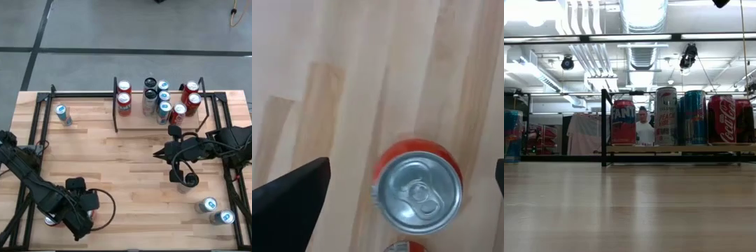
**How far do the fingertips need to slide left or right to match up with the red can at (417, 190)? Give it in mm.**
5 mm to the right

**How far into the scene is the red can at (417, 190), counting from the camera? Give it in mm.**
143 mm

